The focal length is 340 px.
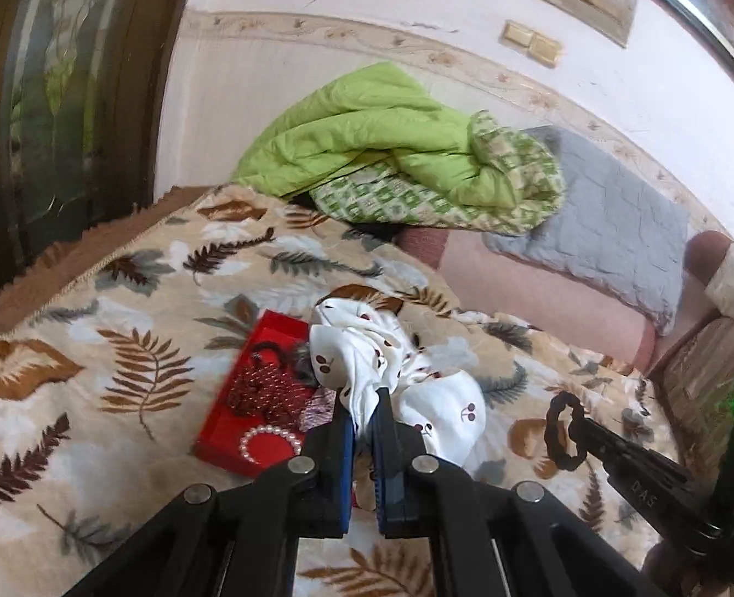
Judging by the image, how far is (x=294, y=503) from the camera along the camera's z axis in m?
0.065

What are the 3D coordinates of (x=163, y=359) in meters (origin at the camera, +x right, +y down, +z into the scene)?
(-0.263, 0.077, 0.373)

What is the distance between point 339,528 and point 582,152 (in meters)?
0.938

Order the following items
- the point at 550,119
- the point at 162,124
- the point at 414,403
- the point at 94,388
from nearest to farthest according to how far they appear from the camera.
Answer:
1. the point at 414,403
2. the point at 94,388
3. the point at 550,119
4. the point at 162,124

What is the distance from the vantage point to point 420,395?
0.124m

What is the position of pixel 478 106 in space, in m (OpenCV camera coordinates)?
(0.306, -0.528, 0.781)

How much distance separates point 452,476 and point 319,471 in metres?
0.032

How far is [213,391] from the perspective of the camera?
1.194 feet

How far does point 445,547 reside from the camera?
0.157 ft

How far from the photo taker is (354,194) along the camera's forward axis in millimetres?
741

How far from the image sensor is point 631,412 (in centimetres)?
58.2

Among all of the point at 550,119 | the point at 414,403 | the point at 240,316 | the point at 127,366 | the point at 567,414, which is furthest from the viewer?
the point at 550,119

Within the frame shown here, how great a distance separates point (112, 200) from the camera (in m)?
0.821

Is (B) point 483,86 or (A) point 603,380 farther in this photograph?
(B) point 483,86

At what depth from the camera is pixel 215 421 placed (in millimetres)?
326

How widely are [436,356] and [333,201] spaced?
0.419m

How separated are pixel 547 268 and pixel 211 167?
105.7 centimetres

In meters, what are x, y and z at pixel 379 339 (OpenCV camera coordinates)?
(0.005, 0.017, 0.138)

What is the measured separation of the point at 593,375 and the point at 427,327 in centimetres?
45.2

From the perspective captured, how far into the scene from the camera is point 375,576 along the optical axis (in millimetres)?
239

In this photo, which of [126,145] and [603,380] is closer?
[603,380]

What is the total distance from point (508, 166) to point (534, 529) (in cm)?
70.5

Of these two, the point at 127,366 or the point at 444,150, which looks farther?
the point at 444,150
